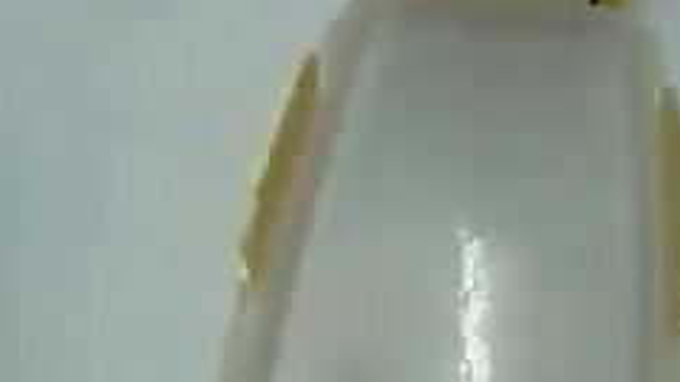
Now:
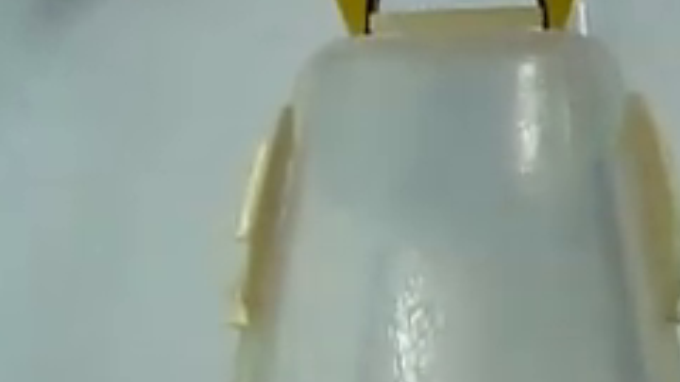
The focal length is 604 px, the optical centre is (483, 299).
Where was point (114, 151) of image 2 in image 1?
out of view
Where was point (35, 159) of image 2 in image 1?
out of view
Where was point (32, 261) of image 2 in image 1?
out of view
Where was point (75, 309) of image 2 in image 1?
out of view
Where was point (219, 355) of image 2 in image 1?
out of view
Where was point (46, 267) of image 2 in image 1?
out of view
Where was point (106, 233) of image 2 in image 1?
out of view
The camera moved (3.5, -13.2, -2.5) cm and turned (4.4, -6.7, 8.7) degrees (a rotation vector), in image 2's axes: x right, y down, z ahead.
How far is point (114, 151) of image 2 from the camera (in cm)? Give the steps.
Same point in image 1: out of view, so can't triangulate
Estimated depth ≈ 34.6 cm
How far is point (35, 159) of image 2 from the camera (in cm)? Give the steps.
Same point in image 1: out of view, so can't triangulate
Estimated depth ≈ 36.9 cm
